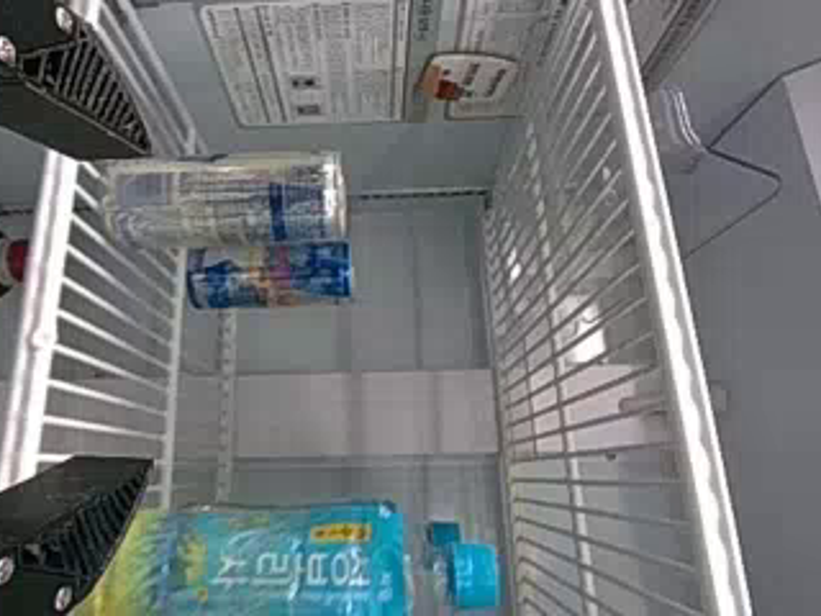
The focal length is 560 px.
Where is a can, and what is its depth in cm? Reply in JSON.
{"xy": [255, 275], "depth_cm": 43.9}
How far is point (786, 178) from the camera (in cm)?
43.4
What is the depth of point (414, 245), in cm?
62.8
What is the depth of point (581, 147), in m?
0.34
